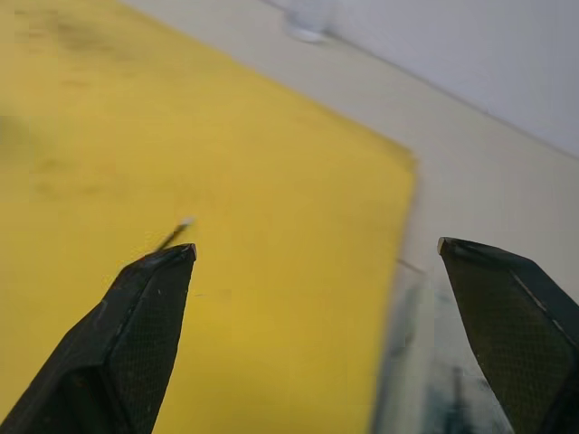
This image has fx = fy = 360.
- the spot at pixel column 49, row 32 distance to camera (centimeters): 33
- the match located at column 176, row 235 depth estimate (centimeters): 23
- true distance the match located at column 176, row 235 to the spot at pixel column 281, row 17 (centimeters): 47
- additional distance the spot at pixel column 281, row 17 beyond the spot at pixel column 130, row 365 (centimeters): 50
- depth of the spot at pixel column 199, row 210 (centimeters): 25
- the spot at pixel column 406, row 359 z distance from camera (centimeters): 21
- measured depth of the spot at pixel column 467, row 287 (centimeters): 9
